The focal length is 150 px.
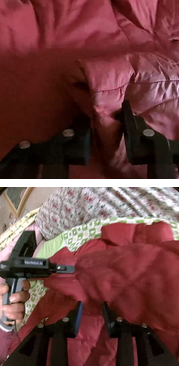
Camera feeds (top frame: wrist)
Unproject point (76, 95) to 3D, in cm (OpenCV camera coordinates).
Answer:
(-1.0, 0.5, 12.0)

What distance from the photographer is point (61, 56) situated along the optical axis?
0.452 feet

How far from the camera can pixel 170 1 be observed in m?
0.219

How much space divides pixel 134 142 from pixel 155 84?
81 mm

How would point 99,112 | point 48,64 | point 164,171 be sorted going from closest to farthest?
point 164,171
point 99,112
point 48,64

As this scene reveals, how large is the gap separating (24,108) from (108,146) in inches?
2.95

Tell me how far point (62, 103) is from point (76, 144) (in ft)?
0.173

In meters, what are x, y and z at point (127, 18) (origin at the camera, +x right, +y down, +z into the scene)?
(0.056, -0.107, 0.198)

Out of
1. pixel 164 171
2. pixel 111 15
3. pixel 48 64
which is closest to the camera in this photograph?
pixel 164 171

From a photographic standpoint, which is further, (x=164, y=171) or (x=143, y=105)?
(x=143, y=105)

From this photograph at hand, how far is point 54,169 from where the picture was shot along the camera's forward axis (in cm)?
6.2

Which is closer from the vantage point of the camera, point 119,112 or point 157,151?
point 157,151

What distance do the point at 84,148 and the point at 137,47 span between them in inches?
6.52

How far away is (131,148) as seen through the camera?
75 millimetres

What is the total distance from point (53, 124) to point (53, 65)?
0.053m

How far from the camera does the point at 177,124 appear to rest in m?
0.158

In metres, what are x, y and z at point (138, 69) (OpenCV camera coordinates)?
(0.045, -0.019, 0.131)

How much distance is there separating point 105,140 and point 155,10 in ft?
0.763

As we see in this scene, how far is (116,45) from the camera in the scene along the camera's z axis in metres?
0.174

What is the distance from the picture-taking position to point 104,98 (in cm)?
10.9

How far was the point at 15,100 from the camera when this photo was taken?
0.115m

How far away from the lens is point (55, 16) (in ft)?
0.451
